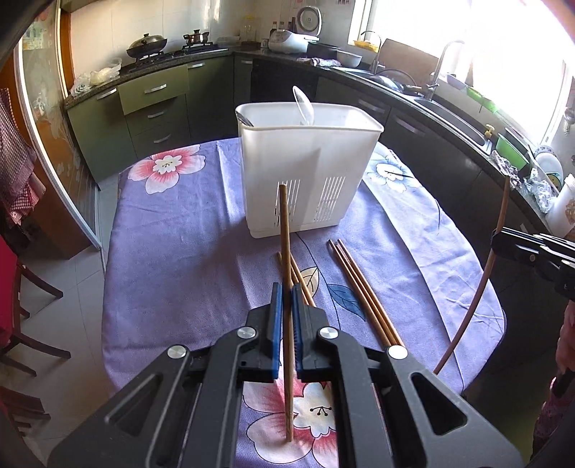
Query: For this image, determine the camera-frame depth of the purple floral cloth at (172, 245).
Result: I'd say 27.0 centimeters.
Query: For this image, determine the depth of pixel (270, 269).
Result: I'd say 26.5 centimeters.
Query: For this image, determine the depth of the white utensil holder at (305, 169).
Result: I'd say 21.0 centimeters.
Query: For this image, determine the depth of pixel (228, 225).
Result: I'd say 29.8 centimeters.
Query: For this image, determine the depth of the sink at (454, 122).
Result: I'd say 75.1 centimeters.
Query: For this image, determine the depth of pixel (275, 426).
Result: I'd say 15.7 centimeters.
